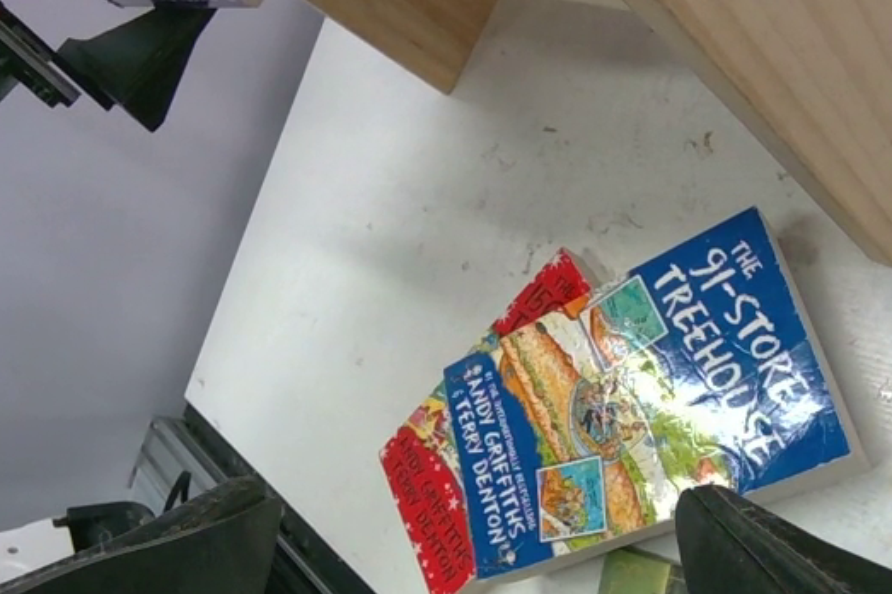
Q: left/right distance from the fingertips to the blue book
Give it in m. Return JSON. Use signs: + is right.
A: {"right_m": 0.087}
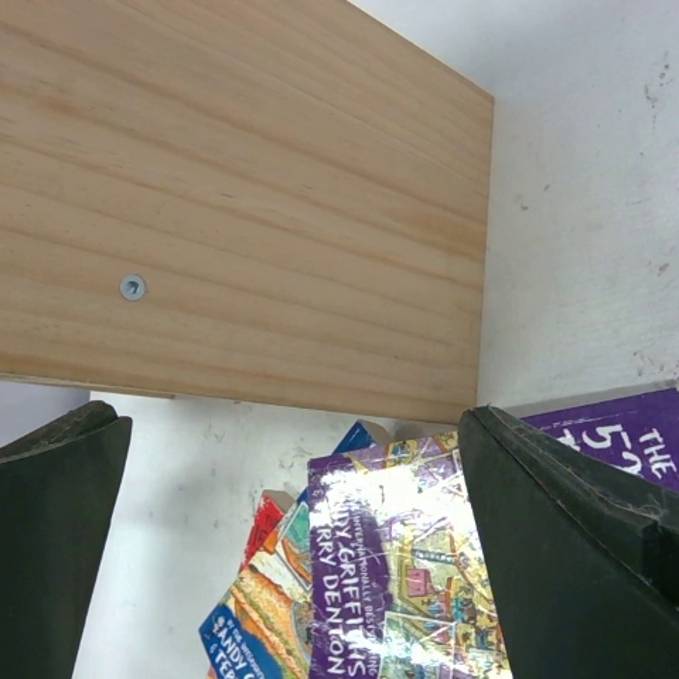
Q: left/right distance from the fingertips to the purple book @ 630,430
Give it in m. Return JSON. Positive means right.
A: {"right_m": 0.139}
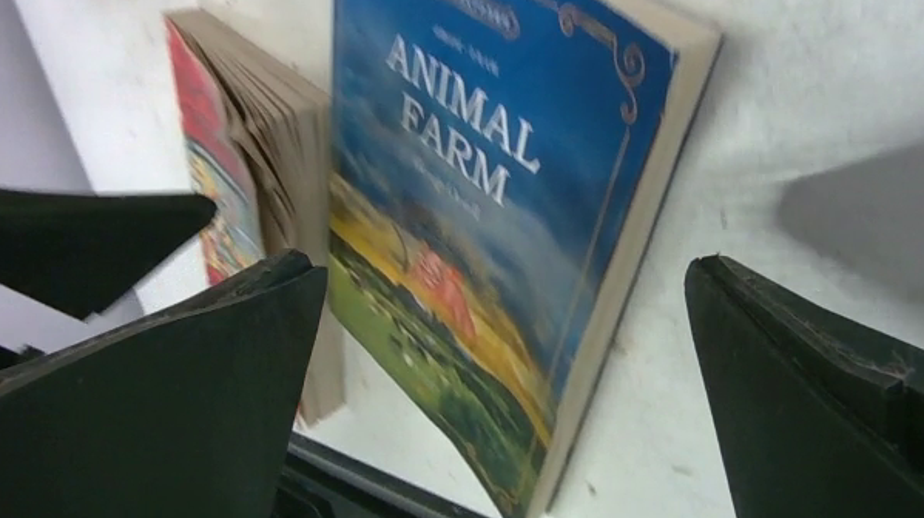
Q: left/right distance from the fingertips to the Animal Farm book @ 522,73
Give it in m. Return JSON. Use signs: + is right.
A: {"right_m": 0.005}
